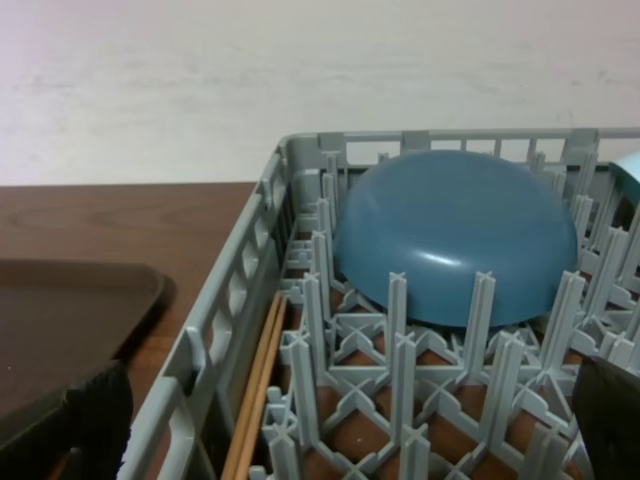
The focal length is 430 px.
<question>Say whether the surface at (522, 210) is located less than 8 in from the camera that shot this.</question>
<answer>no</answer>
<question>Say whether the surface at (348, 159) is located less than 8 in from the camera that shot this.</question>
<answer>no</answer>
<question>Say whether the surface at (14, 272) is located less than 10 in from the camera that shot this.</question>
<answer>no</answer>
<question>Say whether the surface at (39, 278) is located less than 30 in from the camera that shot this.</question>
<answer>yes</answer>
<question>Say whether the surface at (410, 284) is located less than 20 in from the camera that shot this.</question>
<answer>yes</answer>
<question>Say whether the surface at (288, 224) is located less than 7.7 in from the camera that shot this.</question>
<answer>no</answer>
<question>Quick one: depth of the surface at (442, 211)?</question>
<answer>12.3 in</answer>
